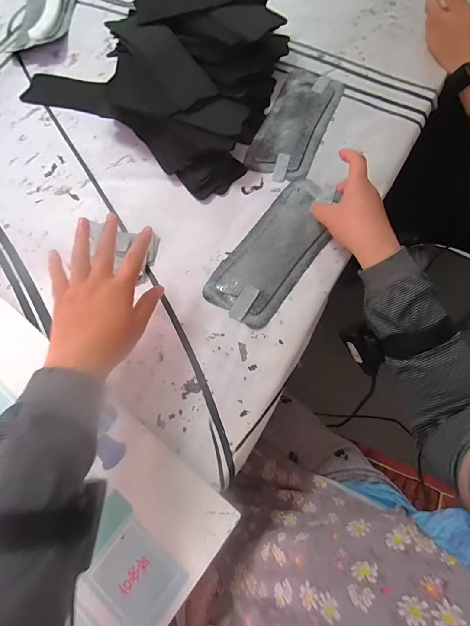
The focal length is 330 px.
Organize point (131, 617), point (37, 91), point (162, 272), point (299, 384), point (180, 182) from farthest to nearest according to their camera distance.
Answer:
point (299, 384) → point (37, 91) → point (180, 182) → point (162, 272) → point (131, 617)

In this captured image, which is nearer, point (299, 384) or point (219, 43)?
point (219, 43)

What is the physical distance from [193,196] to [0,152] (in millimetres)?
329

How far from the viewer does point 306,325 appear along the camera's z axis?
416 mm

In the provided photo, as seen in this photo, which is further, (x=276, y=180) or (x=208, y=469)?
(x=276, y=180)

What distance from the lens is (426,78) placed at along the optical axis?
0.586 m

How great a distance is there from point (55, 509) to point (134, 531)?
147 millimetres

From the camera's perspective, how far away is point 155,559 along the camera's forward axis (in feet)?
1.097

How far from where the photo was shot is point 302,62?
594 millimetres

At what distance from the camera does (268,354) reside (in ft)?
1.323

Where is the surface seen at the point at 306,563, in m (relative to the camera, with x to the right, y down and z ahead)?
(0.066, 0.232, 0.302)

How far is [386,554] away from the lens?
0.857 feet

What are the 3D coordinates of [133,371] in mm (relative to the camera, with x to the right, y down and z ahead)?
(-123, 71, 398)

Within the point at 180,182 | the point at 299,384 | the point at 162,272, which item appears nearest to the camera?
the point at 162,272

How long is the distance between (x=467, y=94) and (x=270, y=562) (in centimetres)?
78.3

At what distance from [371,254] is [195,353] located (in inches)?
9.39

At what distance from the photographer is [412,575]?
0.773 ft

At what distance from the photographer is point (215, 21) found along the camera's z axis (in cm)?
46.9

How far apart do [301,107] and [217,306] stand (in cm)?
37.9

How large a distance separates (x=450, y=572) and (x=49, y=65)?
87.5 cm

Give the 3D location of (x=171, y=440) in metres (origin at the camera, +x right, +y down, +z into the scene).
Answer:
(-0.072, 0.146, 0.373)

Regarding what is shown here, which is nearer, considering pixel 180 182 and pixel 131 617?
pixel 131 617

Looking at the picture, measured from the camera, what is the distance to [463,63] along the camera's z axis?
547mm
